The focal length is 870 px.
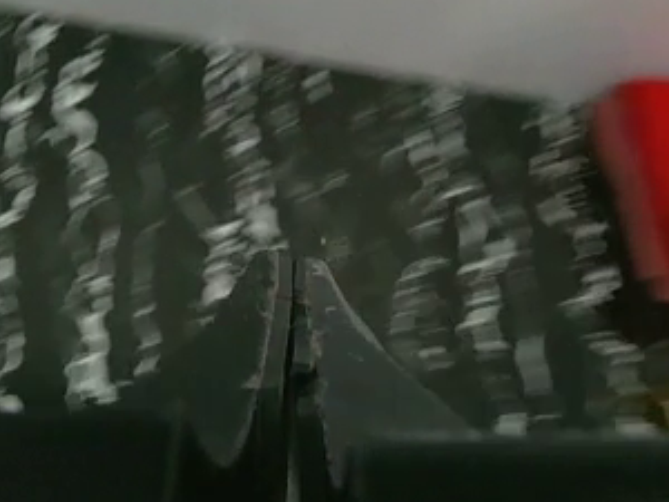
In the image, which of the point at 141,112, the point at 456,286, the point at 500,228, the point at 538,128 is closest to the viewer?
the point at 141,112

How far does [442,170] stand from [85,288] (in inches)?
14.76

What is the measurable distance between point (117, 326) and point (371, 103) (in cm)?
34.8

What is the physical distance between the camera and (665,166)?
85.2 centimetres

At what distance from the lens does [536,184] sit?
88.3 cm

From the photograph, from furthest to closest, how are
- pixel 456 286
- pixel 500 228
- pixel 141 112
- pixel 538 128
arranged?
pixel 538 128
pixel 500 228
pixel 456 286
pixel 141 112

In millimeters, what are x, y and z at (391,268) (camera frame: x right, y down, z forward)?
(49, 14, 763)

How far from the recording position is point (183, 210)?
0.704m

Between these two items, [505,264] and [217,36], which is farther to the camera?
[505,264]

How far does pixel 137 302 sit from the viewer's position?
648 mm

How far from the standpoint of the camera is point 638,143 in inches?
34.04

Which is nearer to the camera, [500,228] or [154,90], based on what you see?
[154,90]

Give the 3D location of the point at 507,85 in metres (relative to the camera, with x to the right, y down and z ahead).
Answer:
(0.173, -0.166, 0.868)

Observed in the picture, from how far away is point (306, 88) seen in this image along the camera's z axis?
32.26 inches

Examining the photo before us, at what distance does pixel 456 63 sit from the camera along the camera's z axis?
825mm

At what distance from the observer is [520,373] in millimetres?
763

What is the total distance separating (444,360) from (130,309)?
264 millimetres

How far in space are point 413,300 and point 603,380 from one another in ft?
0.632

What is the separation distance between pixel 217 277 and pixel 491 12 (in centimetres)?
33.9

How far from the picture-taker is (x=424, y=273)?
77.6 cm

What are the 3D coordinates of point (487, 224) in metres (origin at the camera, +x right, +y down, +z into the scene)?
(0.146, -0.027, 0.838)

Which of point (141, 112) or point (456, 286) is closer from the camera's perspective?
point (141, 112)

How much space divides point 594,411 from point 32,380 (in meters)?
0.471
